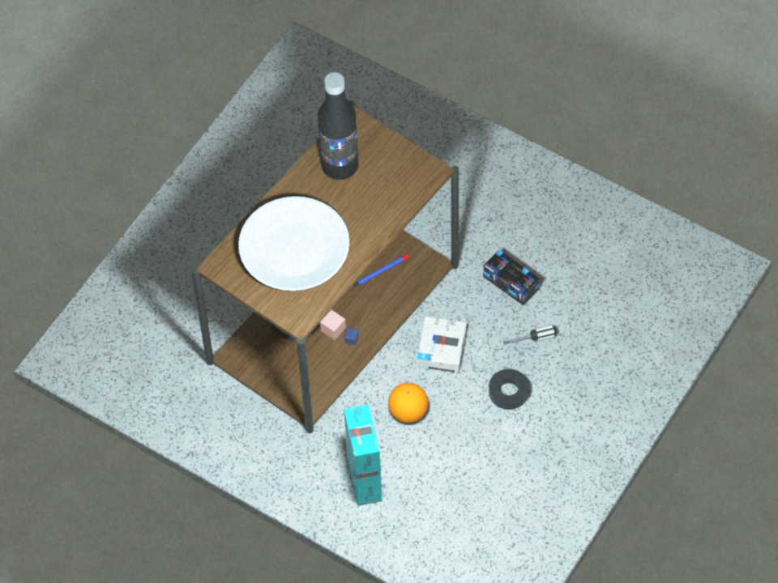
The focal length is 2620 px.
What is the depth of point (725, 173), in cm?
562.9
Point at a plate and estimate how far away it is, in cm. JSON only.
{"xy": [293, 243], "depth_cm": 412.0}
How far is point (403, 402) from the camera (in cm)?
424.6
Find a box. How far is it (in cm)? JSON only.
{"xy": [442, 344], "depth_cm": 433.2}
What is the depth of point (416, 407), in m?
4.248
